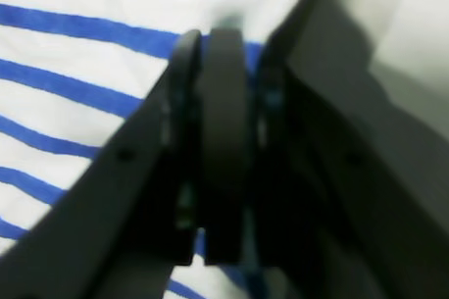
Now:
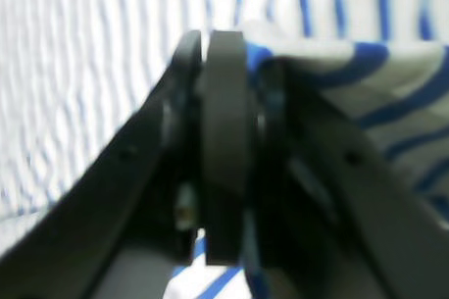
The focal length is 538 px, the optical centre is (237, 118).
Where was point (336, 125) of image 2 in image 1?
on the gripper
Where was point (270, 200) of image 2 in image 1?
on the gripper
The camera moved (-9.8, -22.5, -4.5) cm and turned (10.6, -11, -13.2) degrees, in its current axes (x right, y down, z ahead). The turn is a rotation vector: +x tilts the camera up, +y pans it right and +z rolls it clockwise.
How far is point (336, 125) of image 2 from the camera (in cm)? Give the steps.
Same point in image 1: it moves with the camera, so can't triangulate
Estimated depth: about 9.1 cm
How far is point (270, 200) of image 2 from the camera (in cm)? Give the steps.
Same point in image 1: it moves with the camera, so can't triangulate
Estimated depth: about 9.4 cm
